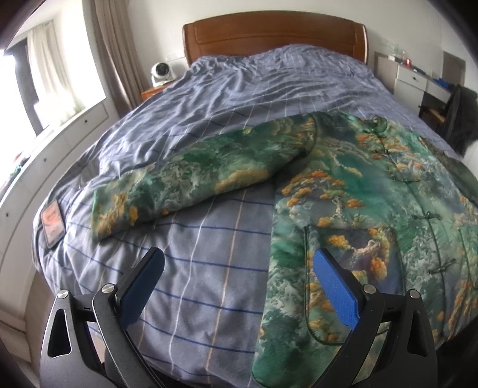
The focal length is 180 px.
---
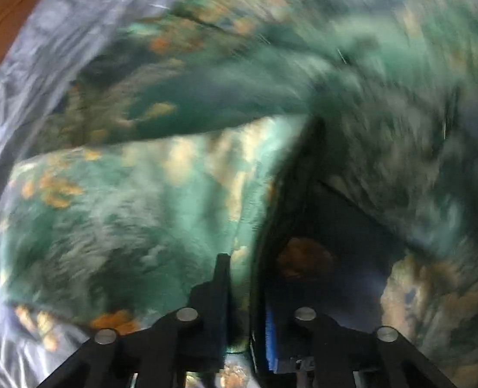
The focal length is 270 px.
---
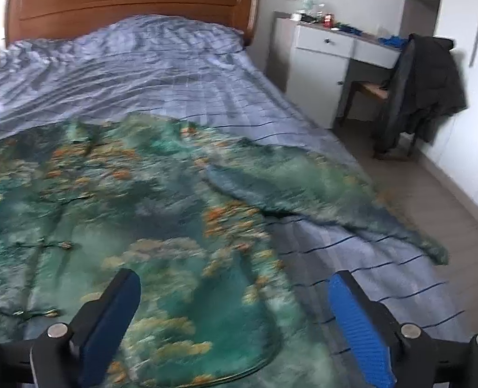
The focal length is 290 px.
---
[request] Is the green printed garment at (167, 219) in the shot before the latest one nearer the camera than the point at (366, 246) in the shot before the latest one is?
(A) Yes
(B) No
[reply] B
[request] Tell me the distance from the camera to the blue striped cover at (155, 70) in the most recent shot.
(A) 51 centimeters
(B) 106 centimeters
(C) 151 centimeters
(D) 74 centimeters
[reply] B
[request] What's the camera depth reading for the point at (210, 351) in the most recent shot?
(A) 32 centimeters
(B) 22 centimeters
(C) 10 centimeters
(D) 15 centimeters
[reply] B
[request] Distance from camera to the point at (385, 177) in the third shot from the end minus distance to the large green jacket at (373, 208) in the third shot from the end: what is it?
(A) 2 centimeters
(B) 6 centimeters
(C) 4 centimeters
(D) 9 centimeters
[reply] C
